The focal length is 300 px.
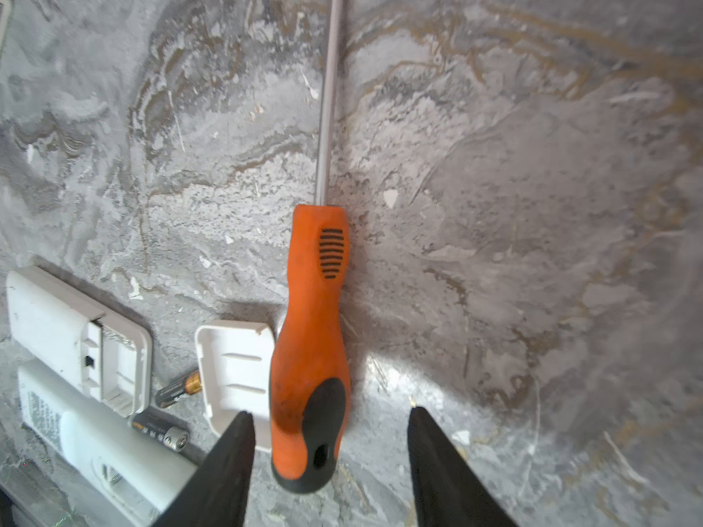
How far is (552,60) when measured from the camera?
0.085 m

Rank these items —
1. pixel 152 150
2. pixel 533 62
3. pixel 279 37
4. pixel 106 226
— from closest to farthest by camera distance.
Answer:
pixel 533 62 → pixel 279 37 → pixel 152 150 → pixel 106 226

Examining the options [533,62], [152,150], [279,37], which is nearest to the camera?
[533,62]

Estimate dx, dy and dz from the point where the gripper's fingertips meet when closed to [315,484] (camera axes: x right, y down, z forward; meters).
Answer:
(-0.004, 0.025, 0.011)

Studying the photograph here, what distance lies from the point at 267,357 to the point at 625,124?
0.144m

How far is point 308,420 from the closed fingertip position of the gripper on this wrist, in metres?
0.007

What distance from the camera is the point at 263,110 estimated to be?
11.6cm

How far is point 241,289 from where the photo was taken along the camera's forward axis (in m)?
0.136

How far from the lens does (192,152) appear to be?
0.131m

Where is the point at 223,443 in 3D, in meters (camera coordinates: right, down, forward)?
(-0.034, 0.044, 0.076)

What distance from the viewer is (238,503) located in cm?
7.8

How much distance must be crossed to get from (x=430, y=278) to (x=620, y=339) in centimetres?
5.4

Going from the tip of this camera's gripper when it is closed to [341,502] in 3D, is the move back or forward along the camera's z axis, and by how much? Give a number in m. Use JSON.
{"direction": "forward", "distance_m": 0.044}

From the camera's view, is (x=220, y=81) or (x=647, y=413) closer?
(x=647, y=413)

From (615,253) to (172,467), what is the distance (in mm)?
223

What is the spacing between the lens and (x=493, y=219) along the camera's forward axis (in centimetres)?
9.7

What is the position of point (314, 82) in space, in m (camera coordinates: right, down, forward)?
(-0.014, -0.063, 0.107)

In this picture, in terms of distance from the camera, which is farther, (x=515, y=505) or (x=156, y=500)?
(x=156, y=500)

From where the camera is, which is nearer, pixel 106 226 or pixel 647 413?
pixel 647 413

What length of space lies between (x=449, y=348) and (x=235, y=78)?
0.130m

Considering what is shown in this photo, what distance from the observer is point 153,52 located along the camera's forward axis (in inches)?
5.06

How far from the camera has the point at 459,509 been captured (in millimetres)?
63

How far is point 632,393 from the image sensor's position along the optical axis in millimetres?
94

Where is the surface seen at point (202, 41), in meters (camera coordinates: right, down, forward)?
(-0.064, -0.089, 0.119)

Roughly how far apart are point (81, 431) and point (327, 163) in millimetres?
224

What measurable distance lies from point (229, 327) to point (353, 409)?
0.208ft

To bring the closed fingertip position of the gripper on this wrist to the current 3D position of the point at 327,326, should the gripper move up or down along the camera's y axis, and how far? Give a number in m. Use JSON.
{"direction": "up", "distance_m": 0.029}
